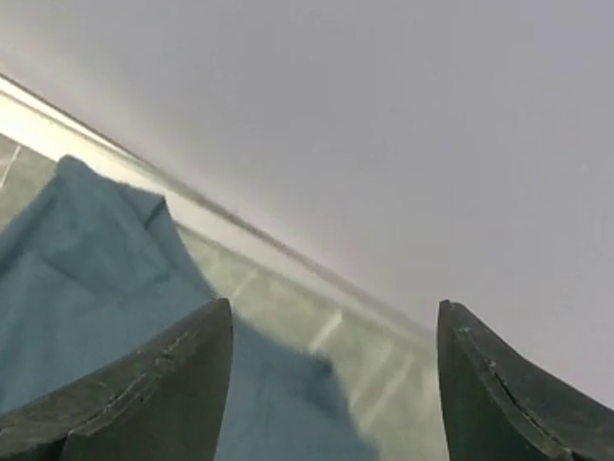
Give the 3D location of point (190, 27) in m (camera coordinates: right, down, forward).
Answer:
(-0.059, -0.104, 0.341)

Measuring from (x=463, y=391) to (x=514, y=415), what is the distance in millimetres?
29

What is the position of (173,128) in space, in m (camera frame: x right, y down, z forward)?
(-0.084, -0.065, 0.426)

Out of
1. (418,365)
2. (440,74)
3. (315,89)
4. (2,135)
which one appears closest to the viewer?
(440,74)

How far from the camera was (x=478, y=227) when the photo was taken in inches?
15.03

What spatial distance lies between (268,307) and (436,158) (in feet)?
0.559

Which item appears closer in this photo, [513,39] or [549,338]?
[513,39]

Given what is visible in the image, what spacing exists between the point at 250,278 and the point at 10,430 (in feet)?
1.243

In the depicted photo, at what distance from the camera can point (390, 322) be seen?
0.487m

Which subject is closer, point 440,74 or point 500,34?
point 500,34

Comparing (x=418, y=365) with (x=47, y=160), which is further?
(x=418, y=365)

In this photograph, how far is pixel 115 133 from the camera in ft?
1.507

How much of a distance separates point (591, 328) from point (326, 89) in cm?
24.0

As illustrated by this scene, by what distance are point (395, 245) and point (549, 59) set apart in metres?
0.190

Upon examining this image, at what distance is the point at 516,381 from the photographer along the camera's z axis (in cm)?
9.5

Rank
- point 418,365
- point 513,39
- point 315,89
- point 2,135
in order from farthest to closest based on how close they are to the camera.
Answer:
point 418,365 > point 2,135 > point 315,89 > point 513,39

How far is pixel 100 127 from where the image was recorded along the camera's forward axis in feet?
1.511

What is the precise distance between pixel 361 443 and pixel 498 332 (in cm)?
12.9

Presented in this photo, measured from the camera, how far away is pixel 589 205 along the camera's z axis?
329mm

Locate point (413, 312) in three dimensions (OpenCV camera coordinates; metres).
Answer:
(0.082, 0.062, 0.496)

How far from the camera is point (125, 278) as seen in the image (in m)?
0.424

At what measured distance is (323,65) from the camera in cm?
32.5

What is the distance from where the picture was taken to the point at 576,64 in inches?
10.39
